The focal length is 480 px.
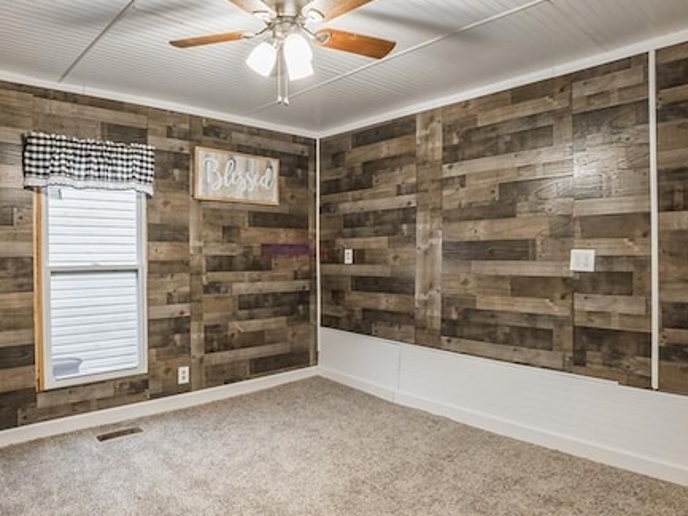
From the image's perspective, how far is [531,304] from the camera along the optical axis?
11.5 ft

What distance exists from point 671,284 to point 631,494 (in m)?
1.17

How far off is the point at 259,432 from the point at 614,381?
7.60 feet

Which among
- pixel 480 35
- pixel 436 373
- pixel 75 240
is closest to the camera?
pixel 480 35

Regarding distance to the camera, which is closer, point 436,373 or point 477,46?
point 477,46

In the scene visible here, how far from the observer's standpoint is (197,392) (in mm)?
4033

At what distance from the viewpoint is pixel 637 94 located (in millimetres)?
3051

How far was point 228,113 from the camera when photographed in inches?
166

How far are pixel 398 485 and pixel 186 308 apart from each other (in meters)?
2.21

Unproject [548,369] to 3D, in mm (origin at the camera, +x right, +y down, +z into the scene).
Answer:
(1355, 747, 3424)

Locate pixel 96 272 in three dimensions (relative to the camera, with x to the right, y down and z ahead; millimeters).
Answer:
(-1881, 109, 3488)

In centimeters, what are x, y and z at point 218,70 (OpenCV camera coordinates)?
(-86, -127, 321)

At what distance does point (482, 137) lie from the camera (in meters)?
3.73

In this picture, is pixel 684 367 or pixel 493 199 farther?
pixel 493 199

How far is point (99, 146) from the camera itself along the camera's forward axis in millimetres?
3405

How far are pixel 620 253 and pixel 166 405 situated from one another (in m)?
3.42

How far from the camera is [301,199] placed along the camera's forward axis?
4.84 metres

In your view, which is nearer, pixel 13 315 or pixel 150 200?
pixel 13 315

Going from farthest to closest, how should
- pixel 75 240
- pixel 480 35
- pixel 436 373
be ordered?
1. pixel 436 373
2. pixel 75 240
3. pixel 480 35

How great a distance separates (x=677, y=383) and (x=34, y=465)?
149 inches

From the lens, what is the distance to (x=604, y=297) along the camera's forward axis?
3.18 metres

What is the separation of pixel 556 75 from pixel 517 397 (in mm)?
2204

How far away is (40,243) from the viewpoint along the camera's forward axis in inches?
126
